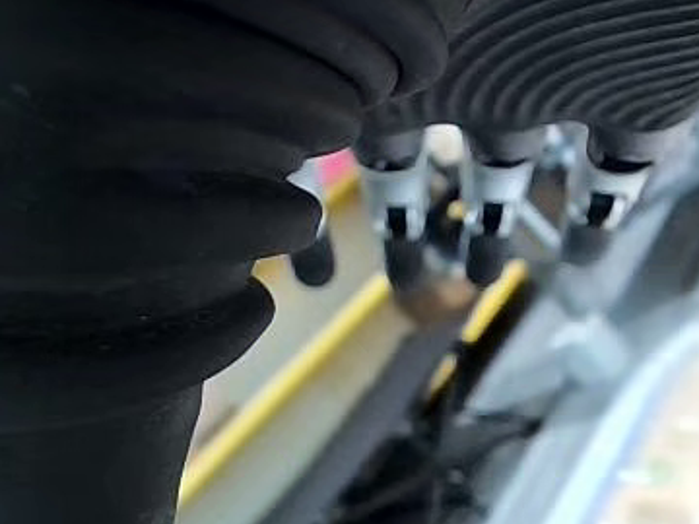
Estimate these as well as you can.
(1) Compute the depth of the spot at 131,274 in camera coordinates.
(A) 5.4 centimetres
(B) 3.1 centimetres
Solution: A
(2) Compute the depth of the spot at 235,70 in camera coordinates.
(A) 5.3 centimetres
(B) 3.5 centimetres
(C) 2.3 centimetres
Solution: A
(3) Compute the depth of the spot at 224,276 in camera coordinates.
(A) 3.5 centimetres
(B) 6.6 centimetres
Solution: B
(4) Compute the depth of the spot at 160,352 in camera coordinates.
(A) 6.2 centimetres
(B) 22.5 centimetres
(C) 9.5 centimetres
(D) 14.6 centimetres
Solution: A
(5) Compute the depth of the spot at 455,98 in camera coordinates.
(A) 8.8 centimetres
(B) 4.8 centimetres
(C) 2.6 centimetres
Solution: A
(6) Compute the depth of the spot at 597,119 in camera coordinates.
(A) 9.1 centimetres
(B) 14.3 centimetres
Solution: A
